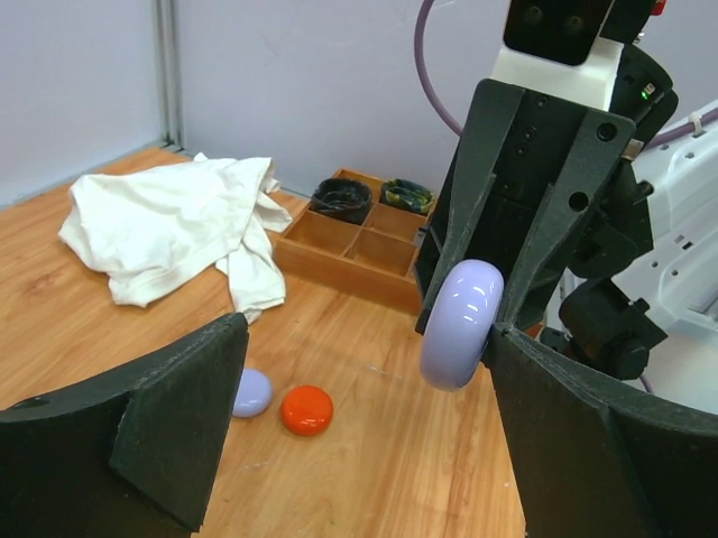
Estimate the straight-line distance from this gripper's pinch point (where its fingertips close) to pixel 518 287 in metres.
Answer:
0.06

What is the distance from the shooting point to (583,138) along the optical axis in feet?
0.62

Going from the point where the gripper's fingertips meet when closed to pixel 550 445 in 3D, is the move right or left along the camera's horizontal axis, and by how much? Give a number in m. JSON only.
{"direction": "right", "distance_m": 0.041}

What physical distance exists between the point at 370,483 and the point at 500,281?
0.29 m

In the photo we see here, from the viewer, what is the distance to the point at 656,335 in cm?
41.3

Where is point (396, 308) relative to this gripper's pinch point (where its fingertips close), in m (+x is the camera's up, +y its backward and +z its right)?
(-0.028, -0.419, 0.040)

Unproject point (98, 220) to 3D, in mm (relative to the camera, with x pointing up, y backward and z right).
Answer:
(64, -524, -323)

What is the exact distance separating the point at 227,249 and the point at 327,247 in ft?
0.46

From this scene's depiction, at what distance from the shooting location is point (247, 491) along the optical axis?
1.163 feet

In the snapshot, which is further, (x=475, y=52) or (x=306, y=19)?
(x=306, y=19)

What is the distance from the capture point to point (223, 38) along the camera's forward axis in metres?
0.74

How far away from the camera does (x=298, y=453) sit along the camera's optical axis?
0.39 metres

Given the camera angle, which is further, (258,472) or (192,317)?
(192,317)

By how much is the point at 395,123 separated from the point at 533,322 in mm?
582

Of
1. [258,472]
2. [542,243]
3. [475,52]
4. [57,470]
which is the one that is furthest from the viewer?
[475,52]

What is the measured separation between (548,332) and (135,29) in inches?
31.15

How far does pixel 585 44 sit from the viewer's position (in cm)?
19.4

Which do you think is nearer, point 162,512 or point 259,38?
point 162,512

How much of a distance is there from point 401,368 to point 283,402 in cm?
14.4

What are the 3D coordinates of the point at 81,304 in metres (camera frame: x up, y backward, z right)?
(-0.034, -0.472, -0.310)

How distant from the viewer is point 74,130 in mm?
667

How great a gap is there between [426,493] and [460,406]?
0.357 ft

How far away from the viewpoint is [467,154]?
19.9cm

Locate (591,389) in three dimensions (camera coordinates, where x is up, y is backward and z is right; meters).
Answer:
(-0.023, -0.086, 0.045)

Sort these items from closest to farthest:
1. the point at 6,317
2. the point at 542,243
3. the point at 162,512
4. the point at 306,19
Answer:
the point at 162,512 → the point at 542,243 → the point at 6,317 → the point at 306,19

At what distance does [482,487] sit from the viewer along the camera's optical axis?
39.8 cm

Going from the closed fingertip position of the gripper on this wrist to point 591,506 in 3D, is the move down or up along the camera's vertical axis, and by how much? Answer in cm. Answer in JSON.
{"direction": "down", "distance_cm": 2.3}
